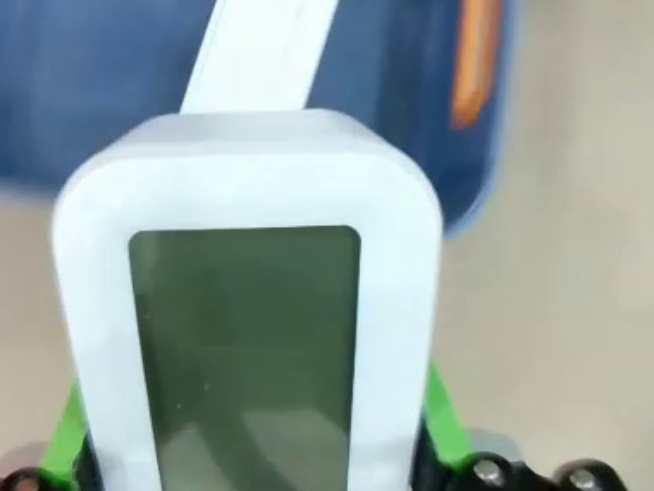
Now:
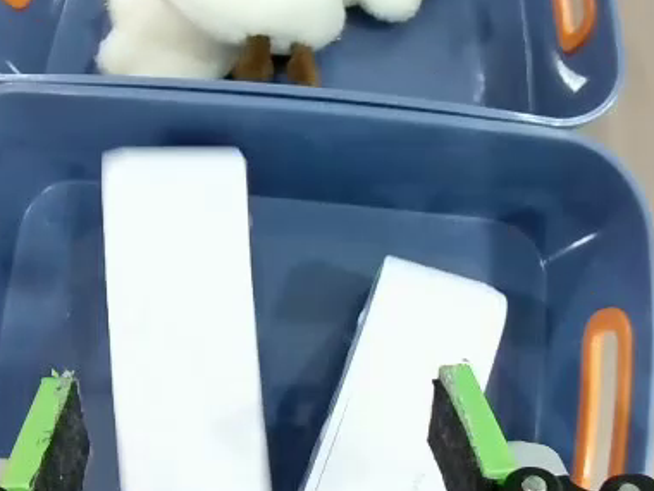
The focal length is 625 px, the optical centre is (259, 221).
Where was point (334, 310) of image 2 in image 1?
out of view
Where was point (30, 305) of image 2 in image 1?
out of view
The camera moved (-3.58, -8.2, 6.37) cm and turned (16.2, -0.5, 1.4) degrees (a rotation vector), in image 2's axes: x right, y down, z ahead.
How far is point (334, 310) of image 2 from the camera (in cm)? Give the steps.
Match in image 1: out of view, so can't triangulate
Depth ≈ 28.2 cm
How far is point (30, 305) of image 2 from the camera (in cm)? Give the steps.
Match in image 1: out of view, so can't triangulate
Depth ≈ 28.6 cm
